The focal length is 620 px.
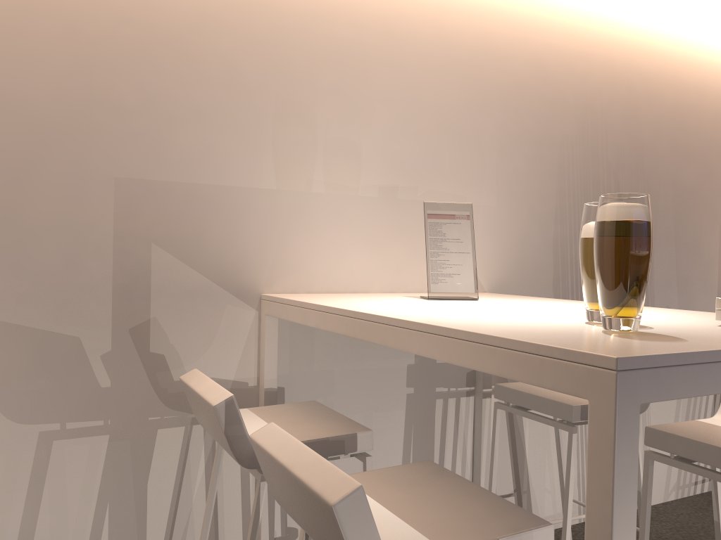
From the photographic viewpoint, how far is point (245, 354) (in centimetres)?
216

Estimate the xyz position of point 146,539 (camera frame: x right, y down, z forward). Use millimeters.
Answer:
(-692, 874, 2022)

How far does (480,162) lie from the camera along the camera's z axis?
8.58ft

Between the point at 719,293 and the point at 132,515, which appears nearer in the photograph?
the point at 132,515

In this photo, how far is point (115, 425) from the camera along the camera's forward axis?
6.46 ft

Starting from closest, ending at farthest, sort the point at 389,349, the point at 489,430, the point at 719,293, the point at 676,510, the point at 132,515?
the point at 132,515, the point at 389,349, the point at 489,430, the point at 676,510, the point at 719,293

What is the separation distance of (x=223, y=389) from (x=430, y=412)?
3.82 feet

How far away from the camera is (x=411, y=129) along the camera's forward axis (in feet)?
8.04

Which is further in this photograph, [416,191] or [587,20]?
[587,20]

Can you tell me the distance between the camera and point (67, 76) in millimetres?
1879

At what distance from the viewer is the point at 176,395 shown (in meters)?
2.05

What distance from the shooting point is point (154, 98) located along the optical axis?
200 cm

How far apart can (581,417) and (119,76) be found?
6.09ft

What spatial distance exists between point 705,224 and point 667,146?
50 cm

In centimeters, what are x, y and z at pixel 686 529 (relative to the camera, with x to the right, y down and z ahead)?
(151, 120, 289)

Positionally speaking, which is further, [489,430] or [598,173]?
[598,173]

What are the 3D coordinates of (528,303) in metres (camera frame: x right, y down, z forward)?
(0.54, 0.11, 1.99)

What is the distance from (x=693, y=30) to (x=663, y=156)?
0.70 meters

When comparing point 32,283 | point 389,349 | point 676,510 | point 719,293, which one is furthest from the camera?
point 719,293

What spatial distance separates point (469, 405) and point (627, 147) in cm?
149

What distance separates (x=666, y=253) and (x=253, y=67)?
2.27m

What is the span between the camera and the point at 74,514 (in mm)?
1919

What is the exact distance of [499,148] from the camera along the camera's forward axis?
2.66 metres
